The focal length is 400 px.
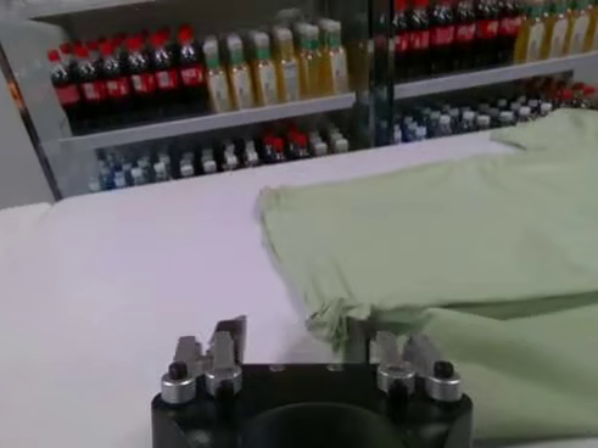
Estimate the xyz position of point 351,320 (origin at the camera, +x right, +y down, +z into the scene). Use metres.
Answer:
(0.036, 0.068, 0.284)

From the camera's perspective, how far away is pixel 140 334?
11.55 inches

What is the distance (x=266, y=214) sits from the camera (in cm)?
43.2

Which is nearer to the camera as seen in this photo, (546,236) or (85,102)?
(546,236)

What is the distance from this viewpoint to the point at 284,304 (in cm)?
31.1

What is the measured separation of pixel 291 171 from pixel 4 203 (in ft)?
5.926

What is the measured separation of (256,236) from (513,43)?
4.182ft

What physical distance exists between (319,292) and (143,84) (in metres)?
1.026

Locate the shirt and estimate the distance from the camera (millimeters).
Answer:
(492, 230), 373 millimeters

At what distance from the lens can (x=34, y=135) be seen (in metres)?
1.037

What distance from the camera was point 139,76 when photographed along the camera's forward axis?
1.107m

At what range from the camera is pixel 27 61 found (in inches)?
40.19

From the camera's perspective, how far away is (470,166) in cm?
49.7

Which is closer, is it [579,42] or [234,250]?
[234,250]

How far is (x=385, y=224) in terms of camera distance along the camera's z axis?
1.311 ft

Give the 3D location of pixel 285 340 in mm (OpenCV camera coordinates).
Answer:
(-10, 81, 278)

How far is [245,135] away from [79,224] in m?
1.014

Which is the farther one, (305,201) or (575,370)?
(305,201)
